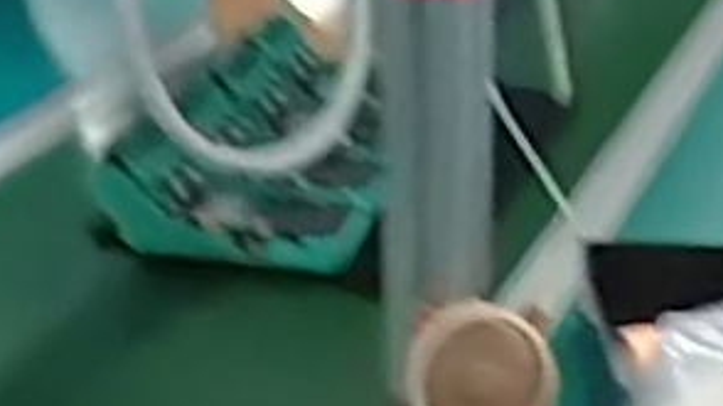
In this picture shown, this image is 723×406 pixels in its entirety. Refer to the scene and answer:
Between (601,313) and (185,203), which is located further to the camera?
(185,203)

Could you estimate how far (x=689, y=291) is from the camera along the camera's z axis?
0.84 metres

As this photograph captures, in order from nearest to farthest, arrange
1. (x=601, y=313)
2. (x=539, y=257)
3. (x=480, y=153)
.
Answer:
(x=480, y=153) → (x=601, y=313) → (x=539, y=257)

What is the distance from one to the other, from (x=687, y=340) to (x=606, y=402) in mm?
99

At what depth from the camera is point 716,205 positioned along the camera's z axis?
7.520ft

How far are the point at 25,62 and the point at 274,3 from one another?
282 mm

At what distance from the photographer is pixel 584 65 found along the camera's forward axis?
2139mm

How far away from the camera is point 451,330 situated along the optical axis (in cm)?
66.1

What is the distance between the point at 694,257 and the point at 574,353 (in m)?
0.10

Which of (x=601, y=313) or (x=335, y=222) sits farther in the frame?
(x=335, y=222)

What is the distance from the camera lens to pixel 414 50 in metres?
0.66

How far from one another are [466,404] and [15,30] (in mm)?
891

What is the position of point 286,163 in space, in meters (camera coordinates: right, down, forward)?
(-0.024, -0.013, 0.461)

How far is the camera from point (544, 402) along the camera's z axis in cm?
66.5

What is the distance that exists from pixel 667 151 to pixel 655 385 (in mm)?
1535

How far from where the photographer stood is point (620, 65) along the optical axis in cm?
218.6

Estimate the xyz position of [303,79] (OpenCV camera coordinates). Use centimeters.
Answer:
(-4.4, -9.5, 112.1)

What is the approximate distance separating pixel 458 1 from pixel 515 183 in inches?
11.46

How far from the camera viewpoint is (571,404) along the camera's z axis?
77.9 centimetres

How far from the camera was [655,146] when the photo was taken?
2226 millimetres

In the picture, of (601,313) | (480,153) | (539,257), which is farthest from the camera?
(539,257)

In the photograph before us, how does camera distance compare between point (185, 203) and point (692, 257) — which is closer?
point (692, 257)

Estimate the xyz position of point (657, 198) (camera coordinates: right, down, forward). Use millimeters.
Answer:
(476, -8, 2263)
